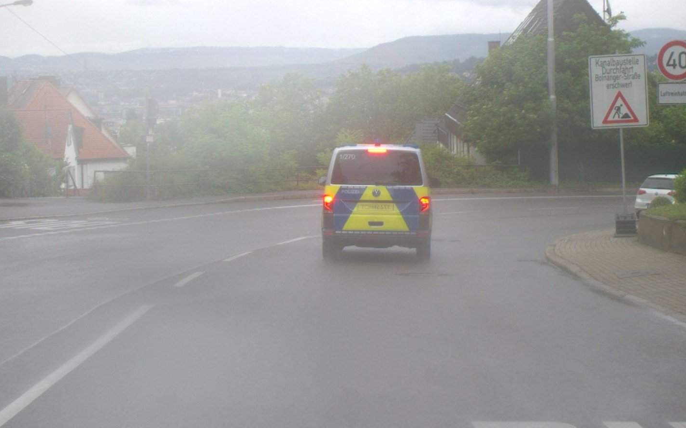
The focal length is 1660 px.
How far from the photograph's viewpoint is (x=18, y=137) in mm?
54447

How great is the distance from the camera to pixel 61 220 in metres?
38.2

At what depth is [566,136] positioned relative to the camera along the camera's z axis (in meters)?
68.9

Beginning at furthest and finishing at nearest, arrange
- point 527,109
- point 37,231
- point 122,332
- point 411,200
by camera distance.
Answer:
point 527,109, point 37,231, point 411,200, point 122,332

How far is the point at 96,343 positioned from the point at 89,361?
1.16 m

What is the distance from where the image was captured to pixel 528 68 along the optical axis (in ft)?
233

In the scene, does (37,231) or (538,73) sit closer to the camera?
(37,231)

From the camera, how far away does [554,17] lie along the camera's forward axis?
256 feet

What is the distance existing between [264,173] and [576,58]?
69.9 ft

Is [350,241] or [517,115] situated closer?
[350,241]

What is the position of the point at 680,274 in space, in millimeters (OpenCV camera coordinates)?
(4406, 787, 21651)

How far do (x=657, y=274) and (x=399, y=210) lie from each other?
5851mm

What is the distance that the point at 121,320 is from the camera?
52.0 feet

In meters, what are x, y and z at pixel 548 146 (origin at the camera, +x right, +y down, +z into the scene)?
(8.56, -2.79, 69.09)

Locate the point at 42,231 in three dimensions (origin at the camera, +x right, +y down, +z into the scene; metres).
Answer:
(-6.19, 0.36, 34.08)

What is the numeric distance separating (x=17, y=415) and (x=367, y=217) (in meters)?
17.1

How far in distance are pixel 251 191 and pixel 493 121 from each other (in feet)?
64.0

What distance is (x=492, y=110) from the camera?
6932cm

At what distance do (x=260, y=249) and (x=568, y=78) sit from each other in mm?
42071

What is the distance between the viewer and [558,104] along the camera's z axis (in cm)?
6754

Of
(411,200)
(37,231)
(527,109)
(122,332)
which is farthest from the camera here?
(527,109)

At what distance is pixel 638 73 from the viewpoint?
36223 mm
